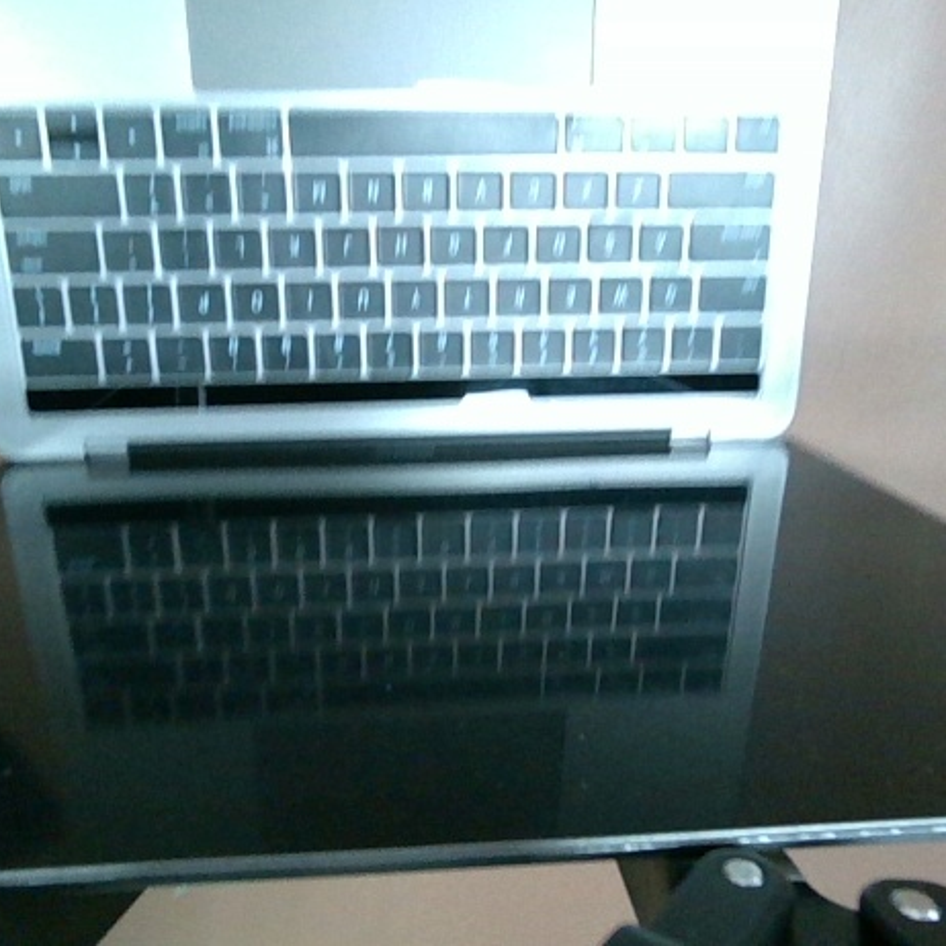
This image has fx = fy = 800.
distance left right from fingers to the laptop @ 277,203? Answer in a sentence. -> The lateral offset of the laptop @ 277,203 from the gripper fingertips is 0.043 meters to the left.
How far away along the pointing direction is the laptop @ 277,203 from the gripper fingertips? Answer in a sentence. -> The forward offset of the laptop @ 277,203 from the gripper's fingertips along the approach axis is 0.121 meters.
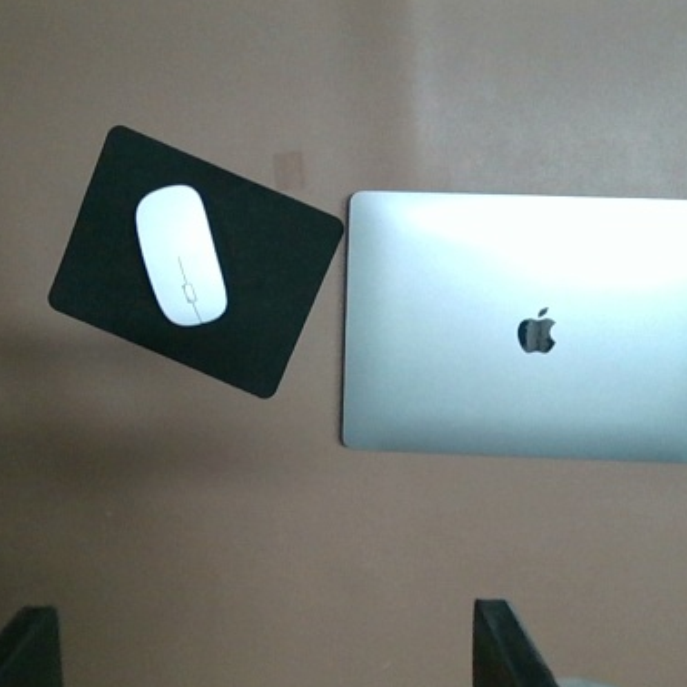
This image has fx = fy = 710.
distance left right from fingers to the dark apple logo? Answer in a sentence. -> The lateral offset of the dark apple logo from the gripper fingertips is 0.184 meters to the right.
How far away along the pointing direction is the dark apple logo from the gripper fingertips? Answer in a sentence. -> The forward offset of the dark apple logo from the gripper's fingertips along the approach axis is 0.404 meters.
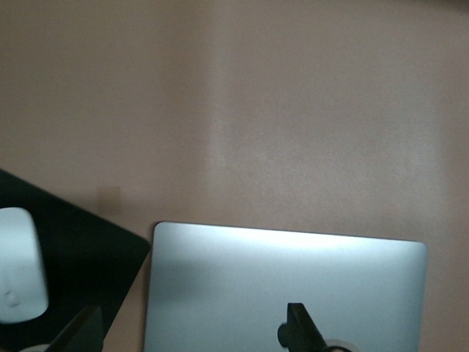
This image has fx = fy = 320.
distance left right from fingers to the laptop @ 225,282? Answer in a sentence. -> The lateral offset of the laptop @ 225,282 from the gripper fingertips is 0.020 meters to the right.
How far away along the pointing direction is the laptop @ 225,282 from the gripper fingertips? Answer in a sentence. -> The forward offset of the laptop @ 225,282 from the gripper's fingertips along the approach axis is 0.162 meters.
